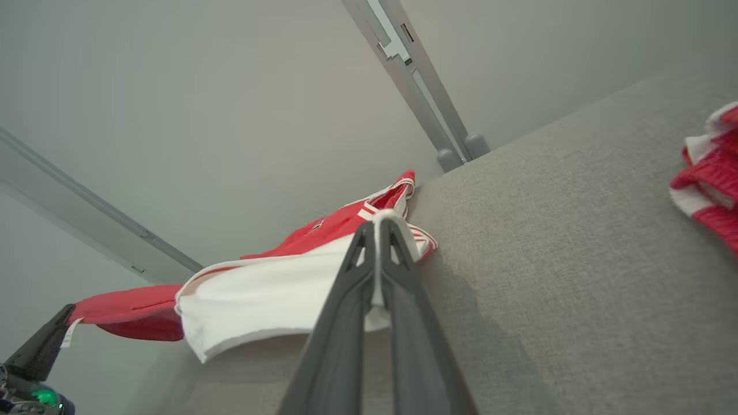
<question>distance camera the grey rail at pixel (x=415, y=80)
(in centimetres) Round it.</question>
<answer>57 centimetres</answer>
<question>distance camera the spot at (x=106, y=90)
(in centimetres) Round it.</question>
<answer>65 centimetres</answer>
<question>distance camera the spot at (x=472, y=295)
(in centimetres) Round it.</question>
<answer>21 centimetres</answer>
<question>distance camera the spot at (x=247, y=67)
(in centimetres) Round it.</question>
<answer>59 centimetres</answer>
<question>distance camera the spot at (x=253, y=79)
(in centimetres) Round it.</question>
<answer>60 centimetres</answer>
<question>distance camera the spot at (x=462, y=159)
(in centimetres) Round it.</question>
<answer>66 centimetres</answer>
